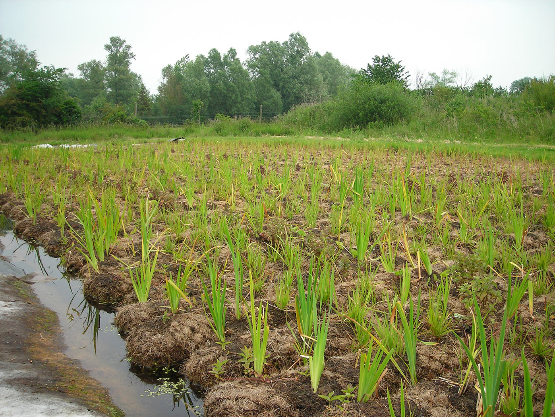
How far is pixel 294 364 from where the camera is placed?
187cm

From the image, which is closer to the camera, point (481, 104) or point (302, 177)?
point (302, 177)

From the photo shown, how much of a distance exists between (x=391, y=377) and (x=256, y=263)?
3.81ft

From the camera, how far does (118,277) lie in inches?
111

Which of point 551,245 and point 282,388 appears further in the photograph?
point 551,245

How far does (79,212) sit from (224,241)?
1252 mm

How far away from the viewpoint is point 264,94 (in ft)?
136

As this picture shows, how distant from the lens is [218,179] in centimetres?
491

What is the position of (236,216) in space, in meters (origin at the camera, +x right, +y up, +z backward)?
(-0.39, -0.07, -3.56)

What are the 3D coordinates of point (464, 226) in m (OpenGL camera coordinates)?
(1.54, -0.15, -3.12)

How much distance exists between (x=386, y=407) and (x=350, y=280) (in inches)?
44.0

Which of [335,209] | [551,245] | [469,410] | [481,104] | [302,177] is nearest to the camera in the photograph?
[469,410]

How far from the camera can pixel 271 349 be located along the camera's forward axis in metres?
1.96

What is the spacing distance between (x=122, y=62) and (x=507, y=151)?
146 ft

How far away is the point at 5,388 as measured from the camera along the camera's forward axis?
1.59 metres

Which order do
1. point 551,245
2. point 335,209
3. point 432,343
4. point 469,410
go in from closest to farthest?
point 469,410
point 432,343
point 551,245
point 335,209

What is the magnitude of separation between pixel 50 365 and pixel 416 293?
6.97 ft

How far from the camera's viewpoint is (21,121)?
14.7 m

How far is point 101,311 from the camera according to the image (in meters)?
2.62

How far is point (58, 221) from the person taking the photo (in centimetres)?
376

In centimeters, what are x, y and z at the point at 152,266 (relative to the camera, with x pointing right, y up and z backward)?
(-81, -38, -246)

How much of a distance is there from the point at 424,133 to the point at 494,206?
7370 millimetres

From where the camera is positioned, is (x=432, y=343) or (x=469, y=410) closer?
(x=469, y=410)
